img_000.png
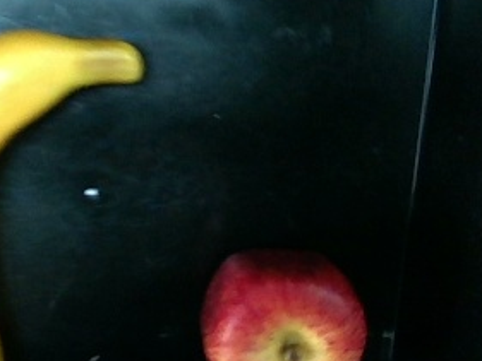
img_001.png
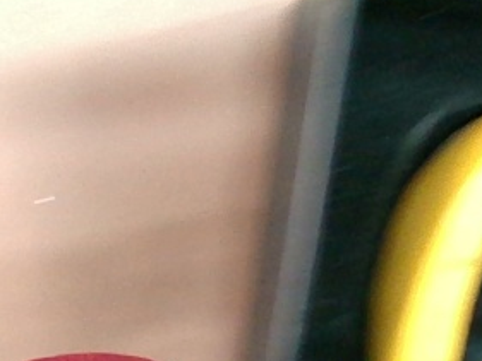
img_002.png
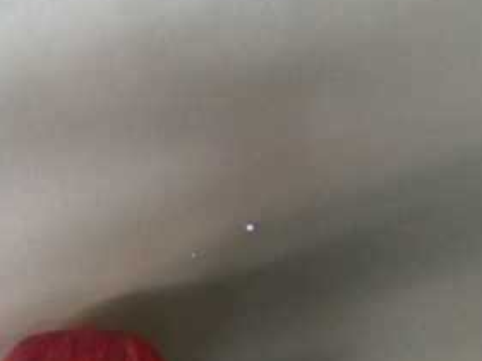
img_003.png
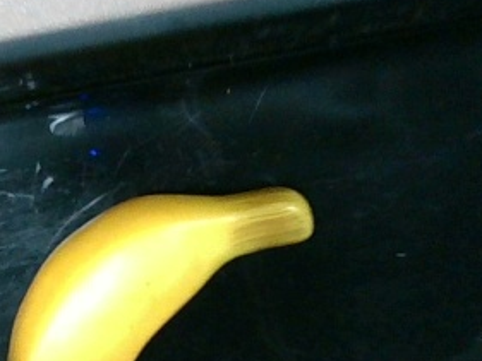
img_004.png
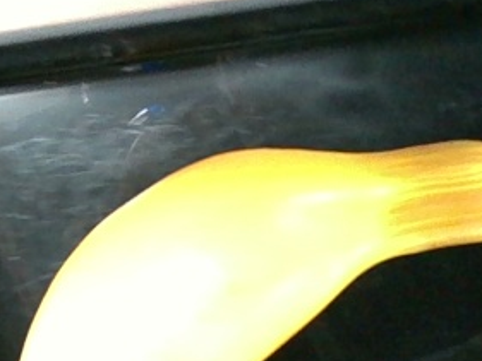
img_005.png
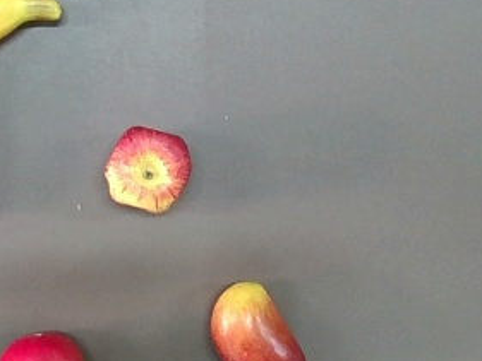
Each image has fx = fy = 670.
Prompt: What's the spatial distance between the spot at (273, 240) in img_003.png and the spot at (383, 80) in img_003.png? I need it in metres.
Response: 0.065

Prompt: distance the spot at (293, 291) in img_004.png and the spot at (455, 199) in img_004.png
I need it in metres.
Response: 0.029

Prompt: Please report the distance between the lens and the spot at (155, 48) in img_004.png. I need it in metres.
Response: 0.269

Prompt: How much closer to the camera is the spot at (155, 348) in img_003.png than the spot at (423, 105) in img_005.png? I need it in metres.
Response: 0.369

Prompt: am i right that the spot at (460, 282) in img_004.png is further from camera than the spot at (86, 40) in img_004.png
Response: Yes.

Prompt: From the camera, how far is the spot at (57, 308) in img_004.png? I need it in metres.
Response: 0.108

